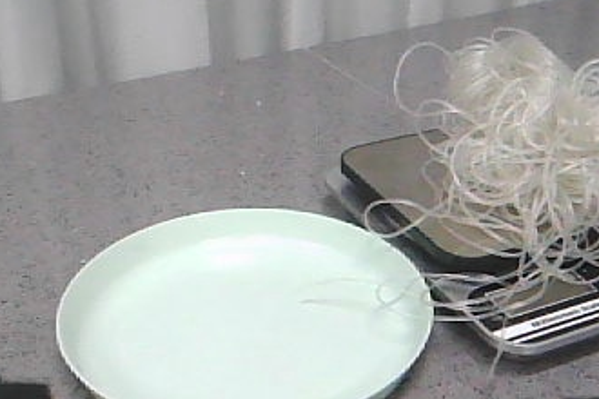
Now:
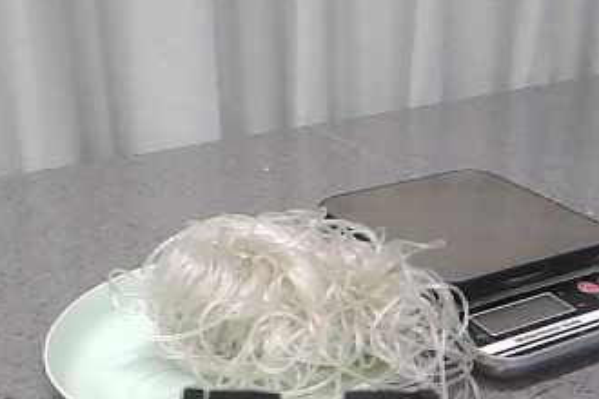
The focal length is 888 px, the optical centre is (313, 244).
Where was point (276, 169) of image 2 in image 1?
[269, 101]
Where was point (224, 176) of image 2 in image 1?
[214, 109]
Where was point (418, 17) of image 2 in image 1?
out of view
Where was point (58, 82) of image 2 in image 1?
[37, 5]
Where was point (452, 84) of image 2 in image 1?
out of view
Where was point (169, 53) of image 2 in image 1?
out of view
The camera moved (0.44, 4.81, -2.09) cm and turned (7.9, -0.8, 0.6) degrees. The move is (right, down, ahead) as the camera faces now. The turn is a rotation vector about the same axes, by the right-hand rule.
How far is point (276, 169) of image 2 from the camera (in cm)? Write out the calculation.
Match in image 1: (269, 101)
Lens distortion: small
With the camera's turn undone = (269, 101) rotated by (-7.9, 0.8, -0.6) degrees = (281, 225)
Disparity in y = 225 - 169 = 56 px
Pixels from centre = 225 - 244 = -19 px
Depth = (focal length * move down - pixels from centre * move ahead) / disparity = (888 * 4.81 - (-19) * (-2.09)) / 56 = (4271.28 - 39.71) / 56 = 4231.57 / 56 = 75.6 cm
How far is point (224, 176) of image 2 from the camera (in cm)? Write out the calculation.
Match in image 1: (214, 109)
Lens distortion: small
With the camera's turn undone = (214, 109) rotated by (-7.9, 0.8, -0.6) degrees = (227, 234)
Disparity in y = 234 - 176 = 58 px
Pixels from centre = 234 - 244 = -10 px
Depth = (focal length * move down - pixels from centre * move ahead) / disparity = (888 * 4.81 - (-10) * (-2.09)) / 58 = (4271.28 - 20.9) / 58 = 4250.38 / 58 = 73.3 cm
